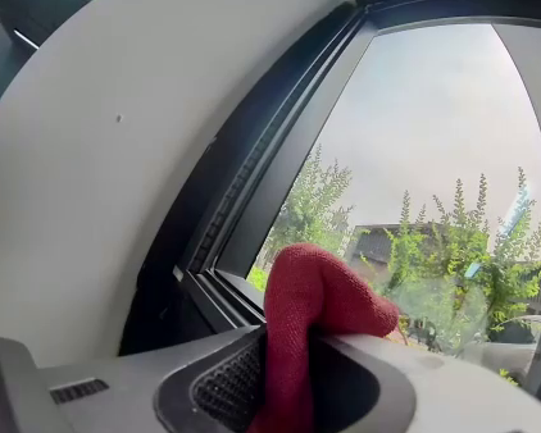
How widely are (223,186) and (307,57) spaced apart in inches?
10.77

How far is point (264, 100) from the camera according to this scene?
0.269m

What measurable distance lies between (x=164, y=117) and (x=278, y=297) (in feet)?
0.765

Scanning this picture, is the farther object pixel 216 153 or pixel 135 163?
pixel 216 153

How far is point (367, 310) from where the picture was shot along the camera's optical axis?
0.082 m

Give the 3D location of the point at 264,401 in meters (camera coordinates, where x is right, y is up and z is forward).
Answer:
(-0.005, -0.094, 0.074)

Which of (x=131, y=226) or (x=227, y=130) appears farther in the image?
(x=227, y=130)

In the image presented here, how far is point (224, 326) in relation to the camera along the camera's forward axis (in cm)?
12.9

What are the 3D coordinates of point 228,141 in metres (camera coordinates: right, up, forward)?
(-0.056, 0.101, 0.254)

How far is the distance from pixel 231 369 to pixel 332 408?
51 mm

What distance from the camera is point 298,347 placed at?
76 millimetres

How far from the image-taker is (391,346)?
6.0 cm

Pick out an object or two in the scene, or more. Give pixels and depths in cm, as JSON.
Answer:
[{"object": "red cloth", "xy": [299, 349], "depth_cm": 7.6}]

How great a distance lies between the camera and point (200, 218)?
23.7 cm

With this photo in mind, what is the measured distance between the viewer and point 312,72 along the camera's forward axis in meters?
0.279

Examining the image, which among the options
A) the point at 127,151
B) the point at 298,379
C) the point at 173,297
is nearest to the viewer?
the point at 298,379

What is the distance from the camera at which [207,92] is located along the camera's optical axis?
0.755ft

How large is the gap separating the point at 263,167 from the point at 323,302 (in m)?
0.202
